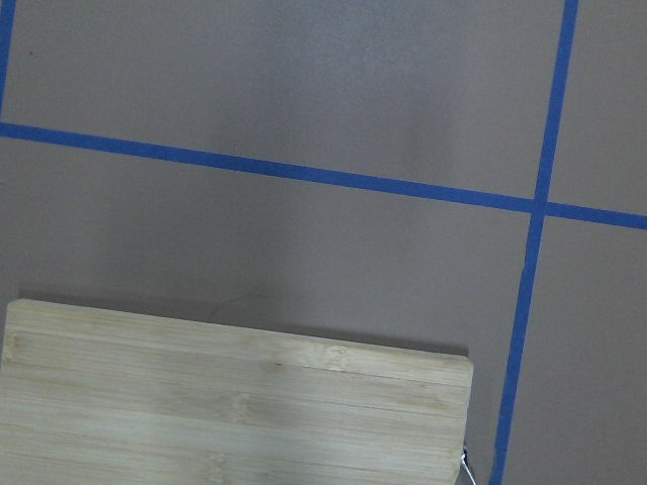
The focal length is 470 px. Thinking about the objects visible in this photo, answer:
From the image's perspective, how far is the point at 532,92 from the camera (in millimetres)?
342

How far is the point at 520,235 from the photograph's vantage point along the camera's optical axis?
34.5 cm

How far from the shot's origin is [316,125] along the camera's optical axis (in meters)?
0.340

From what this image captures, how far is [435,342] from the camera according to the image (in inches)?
13.62

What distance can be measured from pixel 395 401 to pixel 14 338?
26.9cm

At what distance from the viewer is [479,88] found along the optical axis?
1.119ft

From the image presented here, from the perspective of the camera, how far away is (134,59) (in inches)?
13.22

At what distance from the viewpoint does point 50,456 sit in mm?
326

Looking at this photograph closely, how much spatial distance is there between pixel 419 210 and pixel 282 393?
163mm

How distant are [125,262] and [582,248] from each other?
336 mm

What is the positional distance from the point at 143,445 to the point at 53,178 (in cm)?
20.1

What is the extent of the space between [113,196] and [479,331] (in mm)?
286

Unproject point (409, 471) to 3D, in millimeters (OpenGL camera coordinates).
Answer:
(60, -163, -331)

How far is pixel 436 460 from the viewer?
33.1cm

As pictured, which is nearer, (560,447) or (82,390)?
(82,390)

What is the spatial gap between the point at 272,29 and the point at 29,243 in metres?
0.234

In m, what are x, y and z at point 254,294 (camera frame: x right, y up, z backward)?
(-0.052, -0.039, -0.343)

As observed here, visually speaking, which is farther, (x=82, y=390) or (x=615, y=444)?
(x=615, y=444)

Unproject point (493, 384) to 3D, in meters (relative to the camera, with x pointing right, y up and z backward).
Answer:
(0.126, -0.107, -0.348)

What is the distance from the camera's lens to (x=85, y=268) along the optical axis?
0.339 meters
